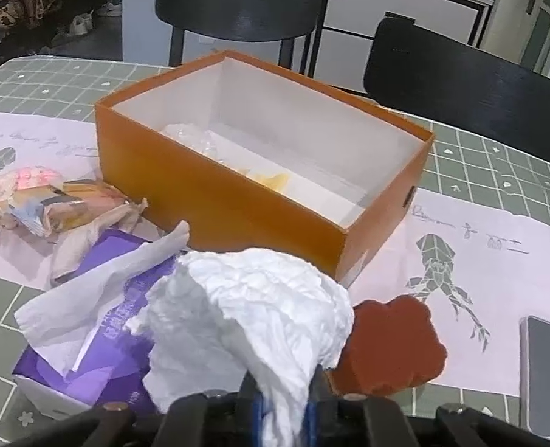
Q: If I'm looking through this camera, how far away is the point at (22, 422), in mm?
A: That's 298 mm.
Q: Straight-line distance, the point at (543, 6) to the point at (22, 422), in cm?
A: Roughly 204 cm.
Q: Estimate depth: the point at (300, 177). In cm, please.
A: I'd estimate 58 cm.
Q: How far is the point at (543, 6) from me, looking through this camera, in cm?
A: Estimated at 147 cm.
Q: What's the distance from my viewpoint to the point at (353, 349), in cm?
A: It's about 31 cm away.
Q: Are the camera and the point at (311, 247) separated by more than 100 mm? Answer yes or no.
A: yes
